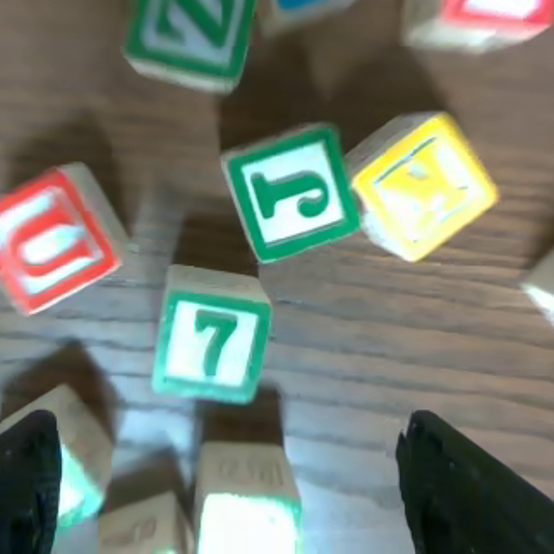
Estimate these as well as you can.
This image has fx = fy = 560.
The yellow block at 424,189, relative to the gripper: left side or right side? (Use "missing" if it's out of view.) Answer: Right.
